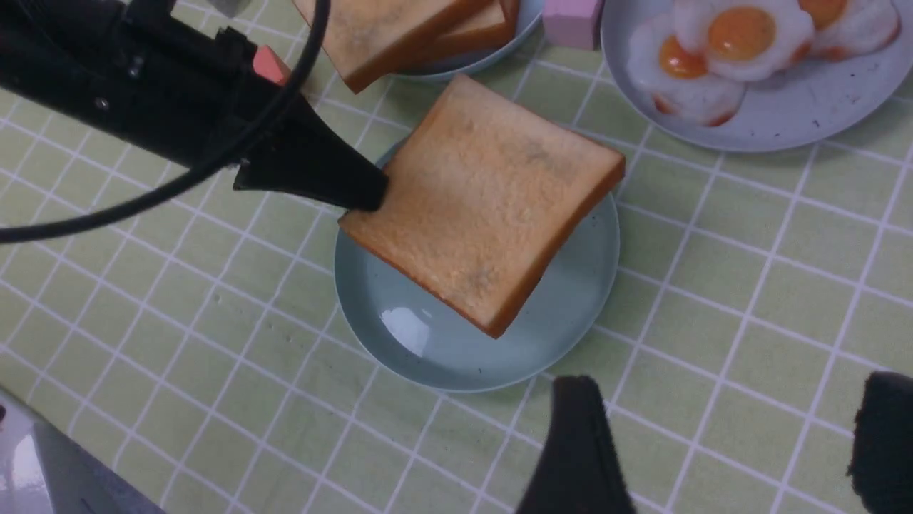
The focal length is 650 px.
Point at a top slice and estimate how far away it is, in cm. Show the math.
Pixel: (499, 177)
Edges: (416, 283), (542, 118)
Span in pixels = √((542 - 416)² + (283 - 118)²) = 208 px
True span ≈ 11.2 cm
Depth = focal length · true span / span in pixels = 650 · 11.2 / 208 = 35.0 cm
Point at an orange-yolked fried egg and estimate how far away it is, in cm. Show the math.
Pixel: (695, 95)
Edges: (655, 102), (699, 56)
Span in pixels = √((699 - 655)² + (102 - 56)²) = 64 px
True span ≈ 4.0 cm
Depth = focal length · true span / span in pixels = 650 · 4.0 / 64 = 40.6 cm
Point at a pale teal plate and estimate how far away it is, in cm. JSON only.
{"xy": [416, 336], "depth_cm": 41.8}
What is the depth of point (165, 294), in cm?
48.0
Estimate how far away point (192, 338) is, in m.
0.463
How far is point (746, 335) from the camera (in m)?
0.369
